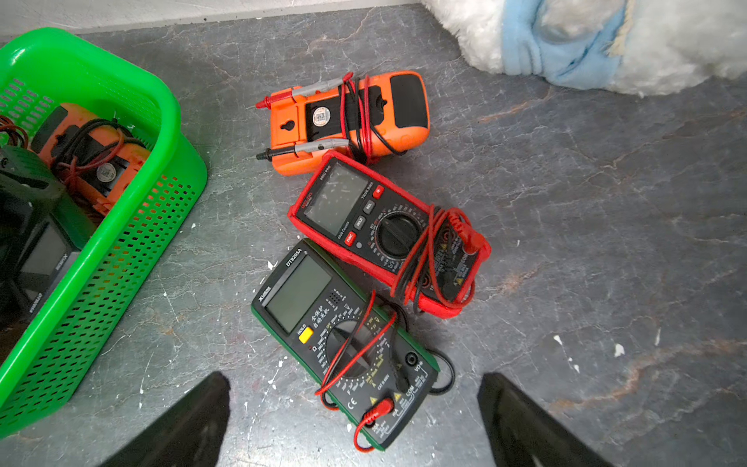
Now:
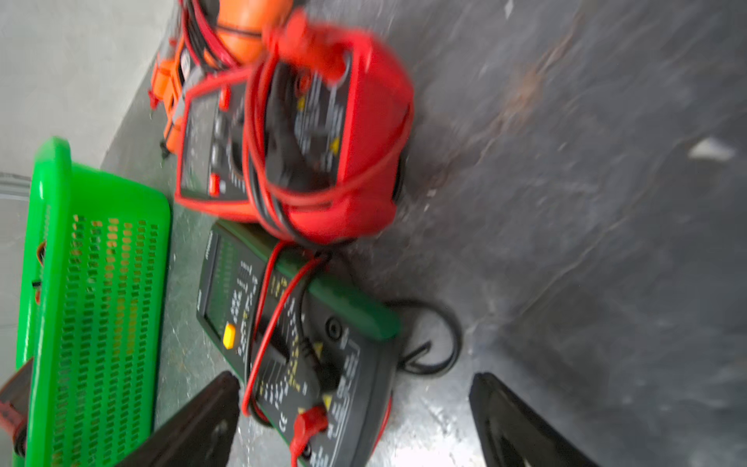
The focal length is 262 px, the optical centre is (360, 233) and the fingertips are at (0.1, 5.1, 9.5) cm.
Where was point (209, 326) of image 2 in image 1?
[272, 318]
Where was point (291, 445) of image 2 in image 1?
[364, 418]
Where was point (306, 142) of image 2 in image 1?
[443, 267]
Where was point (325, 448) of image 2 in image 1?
[388, 421]
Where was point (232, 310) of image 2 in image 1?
[314, 318]
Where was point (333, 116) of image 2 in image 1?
[462, 266]
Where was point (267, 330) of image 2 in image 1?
[365, 347]
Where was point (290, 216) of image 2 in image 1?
[421, 299]
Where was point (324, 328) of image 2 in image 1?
[404, 356]
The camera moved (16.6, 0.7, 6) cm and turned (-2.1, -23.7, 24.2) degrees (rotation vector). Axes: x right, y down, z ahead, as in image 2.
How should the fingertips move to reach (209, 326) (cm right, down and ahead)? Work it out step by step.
In image 1: (272, 318)
Lens distortion: small
With the camera's turn undone = (272, 318) rotated by (2.1, 23.7, -24.2) degrees = (420, 311)
Shift in x = 420 − 209 = 211 px
Pixels from centre = 420 − 360 = 60 px
Depth = (focal length × move right − pixels from centre × move ahead) ÷ shift = (262 × 16.6 − 60 × 6) ÷ 211 = (4349.2 − 360) ÷ 211 = 3989.2 ÷ 211 = 18.9 cm
Right of the camera ≈ -10.8 cm
Down from the camera ≈ 6.2 cm
Offset = (right, down, depth) − fingertips = (-10.8, 6.2, 18.9) − (0.1, 5.1, 9.5) = (-10.9, 1.1, 9.4) cm
Between the fingers? no
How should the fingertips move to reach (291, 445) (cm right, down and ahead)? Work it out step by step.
In image 1: (364, 418)
Lens distortion: small
With the camera's turn undone = (364, 418) rotated by (2.1, 23.7, -24.2) degrees = (564, 388)
Shift in x = 564 − 291 = 273 px
Pixels from centre = 564 − 360 = 204 px
Depth = (focal length × move right − pixels from centre × move ahead) ÷ shift = (262 × 16.6 − 204 × 6) ÷ 273 = (4349.2 − 1224) ÷ 273 = 3125.2 ÷ 273 = 11.4 cm
Right of the camera ≈ -3.0 cm
Down from the camera ≈ 8.6 cm
Offset = (right, down, depth) − fingertips = (-3.0, 8.6, 11.4) − (0.1, 5.1, 9.5) = (-3.1, 3.5, 1.9) cm
Between the fingers? no
